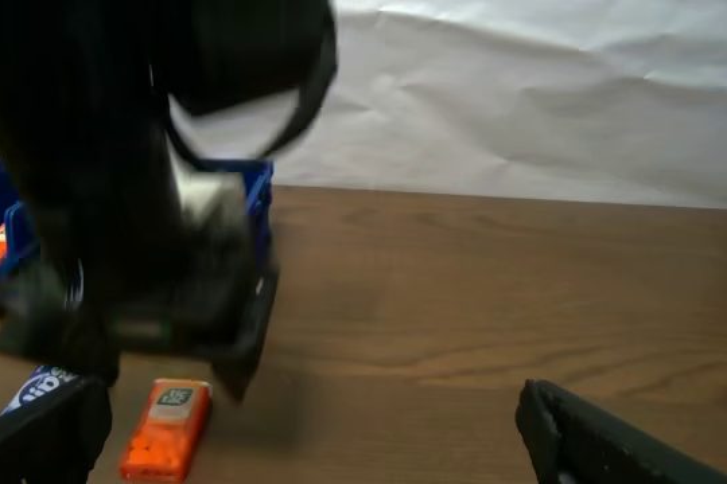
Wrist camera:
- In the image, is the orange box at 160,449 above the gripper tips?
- no
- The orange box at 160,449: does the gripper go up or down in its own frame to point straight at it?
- down
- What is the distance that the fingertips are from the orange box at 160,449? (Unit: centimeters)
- roughly 19.9 centimeters
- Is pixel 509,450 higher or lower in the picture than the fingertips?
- lower
